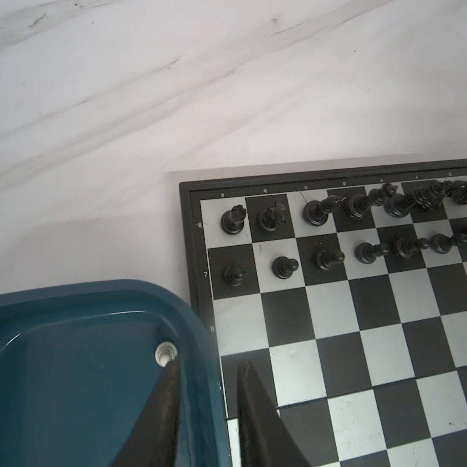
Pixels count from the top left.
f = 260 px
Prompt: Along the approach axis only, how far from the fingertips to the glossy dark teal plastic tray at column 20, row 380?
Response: About 5.6 cm along the axis.

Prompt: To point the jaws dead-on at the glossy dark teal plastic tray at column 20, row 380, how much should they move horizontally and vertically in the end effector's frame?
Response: To line the gripper up with the glossy dark teal plastic tray at column 20, row 380 in its own frame, it should move 12.8 cm left and 8.0 cm down.

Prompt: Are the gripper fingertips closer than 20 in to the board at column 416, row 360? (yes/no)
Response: yes

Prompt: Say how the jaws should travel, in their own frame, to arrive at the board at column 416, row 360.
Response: In the gripper's frame, the offset from the fingertips to the board at column 416, row 360 is 15.8 cm right, 8.5 cm down and 7.1 cm forward.

